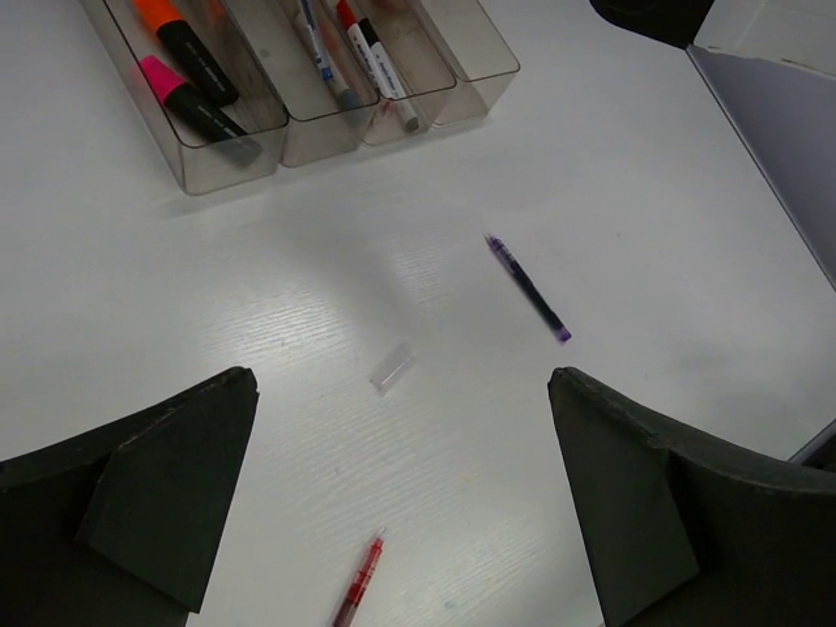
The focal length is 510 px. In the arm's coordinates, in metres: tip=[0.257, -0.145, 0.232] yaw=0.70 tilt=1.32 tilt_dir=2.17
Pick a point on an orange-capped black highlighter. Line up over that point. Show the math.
Orange-capped black highlighter: at (180, 48)
Where the gripper would land: (297, 470)
Offset right in the picture ~ -0.124 m
Offset up in the picture ~ 0.312 m
Picture right, in the arm's axes = (cos(yaw), sin(yaw)) = (cos(0.70), sin(0.70)) = (0.765, 0.644)
Picture up, in the arm's axes = (-sin(yaw), cos(yaw)) = (-0.644, 0.765)
Move = offset right * picture right + offset up * picture up = -0.124 * (0.765, 0.644) + 0.312 * (-0.644, 0.765) = (-0.296, 0.159) m
Goal = tip + move = (0.257, -0.145) + (-0.296, 0.159) = (-0.039, 0.014) m
Length of the move = sqrt((-0.296)**2 + 0.159**2) = 0.336 m
Lined up already (within 0.02 m)? 0.336 >= 0.02, so no
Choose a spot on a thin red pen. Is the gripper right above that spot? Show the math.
Thin red pen: at (358, 588)
Where the gripper would land: (297, 470)
Offset right in the picture ~ 0.045 m
Offset up in the picture ~ -0.072 m
Picture right, in the arm's axes = (cos(yaw), sin(yaw)) = (cos(0.70), sin(0.70)) = (0.765, 0.644)
Picture up, in the arm's axes = (-sin(yaw), cos(yaw)) = (-0.644, 0.765)
Move = offset right * picture right + offset up * picture up = 0.045 * (0.765, 0.644) + (-0.072) * (-0.644, 0.765) = (0.081, -0.026) m
Goal = tip + move = (0.257, -0.145) + (0.081, -0.026) = (0.338, -0.171) m
Length of the move = sqrt(0.081**2 + (-0.026)**2) = 0.085 m
Lined up (within 0.02 m)? 0.085 >= 0.02, so no
